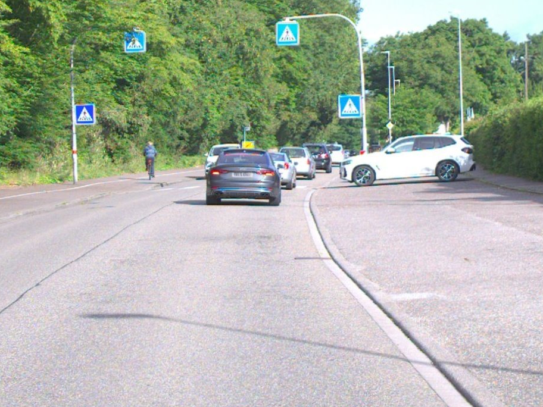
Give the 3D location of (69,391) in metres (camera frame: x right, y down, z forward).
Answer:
(-1.27, 1.17, 12.76)

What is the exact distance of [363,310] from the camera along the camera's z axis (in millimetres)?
18640

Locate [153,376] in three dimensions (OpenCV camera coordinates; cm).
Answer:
(-78, 114, 1347)

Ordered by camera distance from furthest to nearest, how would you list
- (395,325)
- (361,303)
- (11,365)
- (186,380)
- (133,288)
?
1. (133,288)
2. (361,303)
3. (395,325)
4. (11,365)
5. (186,380)

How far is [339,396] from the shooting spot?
12.5 meters

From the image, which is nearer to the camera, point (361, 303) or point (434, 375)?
point (434, 375)

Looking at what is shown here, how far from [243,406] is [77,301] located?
27.1 feet

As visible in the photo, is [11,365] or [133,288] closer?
[11,365]

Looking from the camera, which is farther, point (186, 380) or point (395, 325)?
point (395, 325)

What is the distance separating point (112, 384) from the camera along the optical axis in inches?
515

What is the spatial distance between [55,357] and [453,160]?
183ft

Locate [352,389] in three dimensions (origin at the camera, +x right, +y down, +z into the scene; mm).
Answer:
(508, 1155, 12793)

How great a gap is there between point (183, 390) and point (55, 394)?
81 cm

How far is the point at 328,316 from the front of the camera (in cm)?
1817

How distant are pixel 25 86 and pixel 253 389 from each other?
60.6m

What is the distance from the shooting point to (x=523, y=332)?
52.0 ft

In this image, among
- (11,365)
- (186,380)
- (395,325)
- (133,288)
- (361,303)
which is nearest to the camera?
(186,380)

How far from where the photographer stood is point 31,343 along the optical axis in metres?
15.9

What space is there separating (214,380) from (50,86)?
6404cm

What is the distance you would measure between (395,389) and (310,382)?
1.96 feet

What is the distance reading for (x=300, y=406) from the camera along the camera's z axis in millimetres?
12056

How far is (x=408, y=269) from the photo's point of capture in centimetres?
2429

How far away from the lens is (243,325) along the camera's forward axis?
17103 mm
